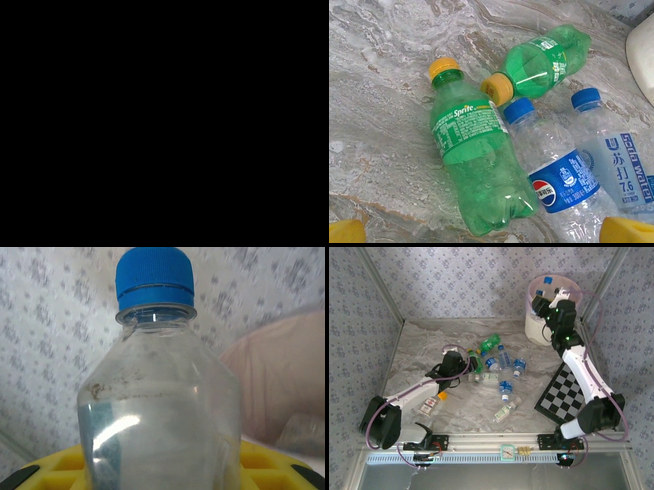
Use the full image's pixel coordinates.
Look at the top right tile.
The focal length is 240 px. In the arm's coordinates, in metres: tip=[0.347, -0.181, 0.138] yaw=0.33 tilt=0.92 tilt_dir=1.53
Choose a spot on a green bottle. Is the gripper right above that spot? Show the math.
Green bottle: at (475, 161)
Spot straight below the gripper: (419, 234)
Error right in the image ≈ 0.026 m
Error up in the image ≈ 0.051 m
Image right, in the arm's axes = (cos(yaw), sin(yaw)) = (cos(0.33), sin(0.33)) = (0.946, 0.324)
Image up, in the arm's axes = (-sin(yaw), cos(yaw)) = (-0.324, 0.946)
Move = error right · image right + error up · image up = 0.026 · (0.946, 0.324) + 0.051 · (-0.324, 0.946) = (0.008, 0.057) m
Goal = tip + move = (0.347, -0.181) + (0.008, 0.057) = (0.355, -0.124) m
Length of the move = √(0.008² + 0.057²) = 0.058 m
Lined up (within 0.02 m)? 0.058 ≥ 0.02, so no
